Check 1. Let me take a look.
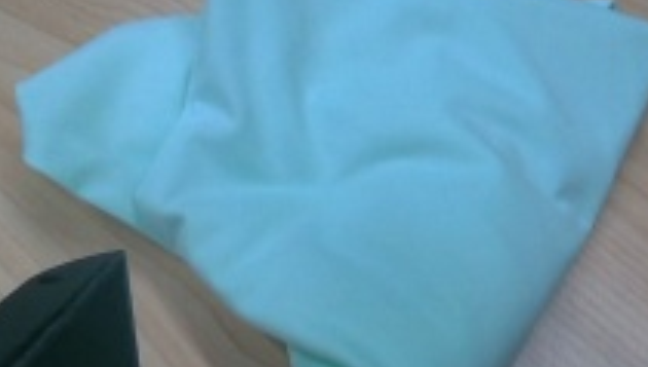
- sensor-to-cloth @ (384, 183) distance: 0.167m
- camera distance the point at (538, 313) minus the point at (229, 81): -0.026m
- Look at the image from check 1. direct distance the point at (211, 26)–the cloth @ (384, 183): 0.067m
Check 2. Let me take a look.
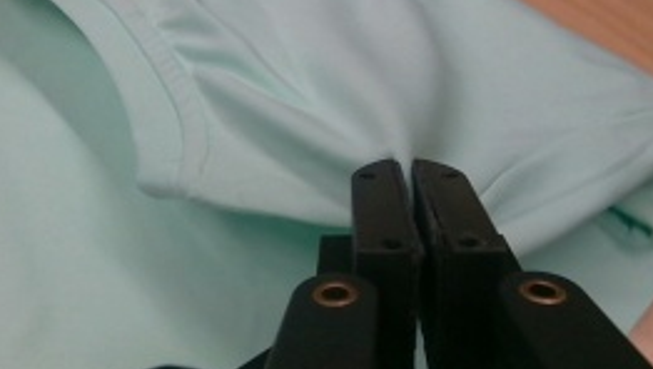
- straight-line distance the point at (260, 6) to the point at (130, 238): 0.105m
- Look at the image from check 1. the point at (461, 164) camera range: 0.167m
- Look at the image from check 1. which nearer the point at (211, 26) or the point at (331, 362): the point at (331, 362)
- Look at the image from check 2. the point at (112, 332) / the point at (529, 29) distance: 0.193m
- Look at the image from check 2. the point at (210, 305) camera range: 0.178m
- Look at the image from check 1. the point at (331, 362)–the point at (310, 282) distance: 0.020m
